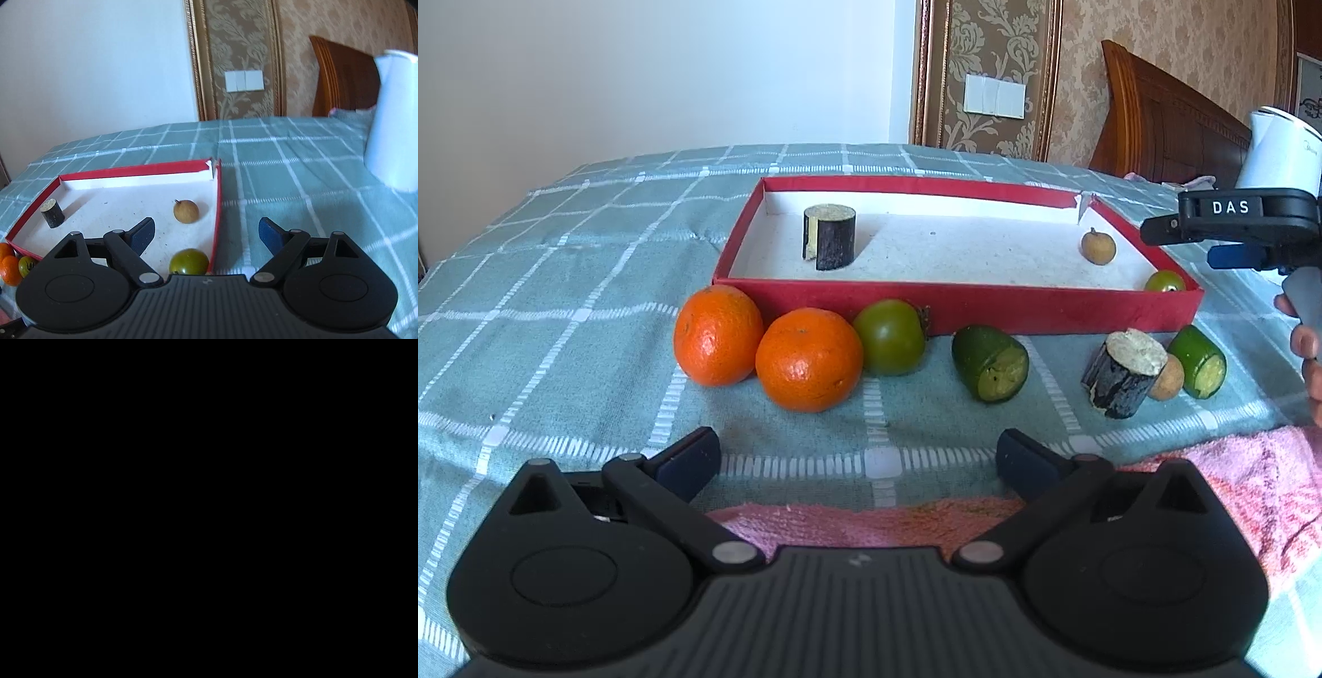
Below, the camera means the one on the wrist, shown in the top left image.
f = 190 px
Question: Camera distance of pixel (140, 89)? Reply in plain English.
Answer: Roughly 757 millimeters.

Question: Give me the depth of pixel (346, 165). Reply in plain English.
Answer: Pixel (346, 165) sits about 296 millimeters away.

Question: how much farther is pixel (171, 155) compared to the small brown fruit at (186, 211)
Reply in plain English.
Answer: That's about 191 millimeters.

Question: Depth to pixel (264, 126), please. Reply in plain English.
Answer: Maybe 493 millimeters.

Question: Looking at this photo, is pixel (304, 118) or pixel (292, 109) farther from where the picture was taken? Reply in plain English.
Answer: I think pixel (292, 109).

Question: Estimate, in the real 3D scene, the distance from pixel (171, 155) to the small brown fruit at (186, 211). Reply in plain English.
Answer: Close to 214 millimeters.

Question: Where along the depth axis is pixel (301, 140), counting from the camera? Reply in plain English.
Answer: 402 millimeters from the camera.

